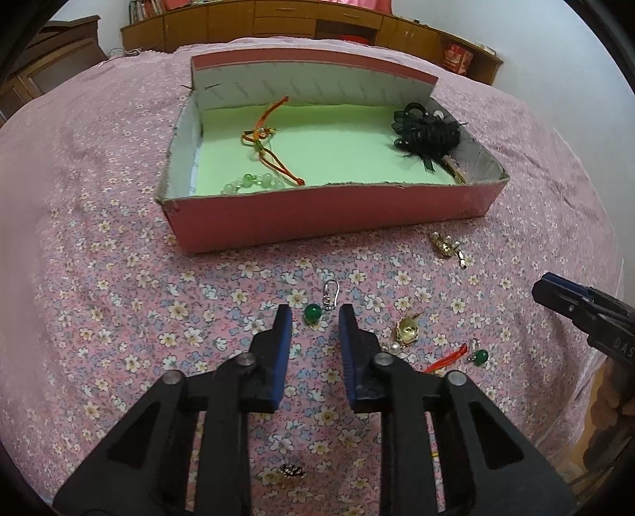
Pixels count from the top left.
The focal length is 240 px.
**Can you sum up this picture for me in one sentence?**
A black two-jawed gripper reaches over a floral cloth scattered with small charms, in front of an open box holding a few trinkets.

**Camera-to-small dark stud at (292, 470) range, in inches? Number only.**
3.8

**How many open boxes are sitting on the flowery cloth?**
There is one open box on the cloth.

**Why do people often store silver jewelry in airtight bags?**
Keeping air and moisture away helps slow down tarnishing.

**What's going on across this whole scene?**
An open, shallow box with a pale green bottom sits on a pink floral cloth, holding a beaded item with an orange-red cord and a black bundle. Small green and gold charms lie on the cloth in front of it, near the dark jaws of a gripper. Wooden cabinets line the far side of the room.

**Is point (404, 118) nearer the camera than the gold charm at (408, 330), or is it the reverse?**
gold charm at (408, 330)

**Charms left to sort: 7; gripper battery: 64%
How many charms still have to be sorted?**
There are 7 charms left to sort.

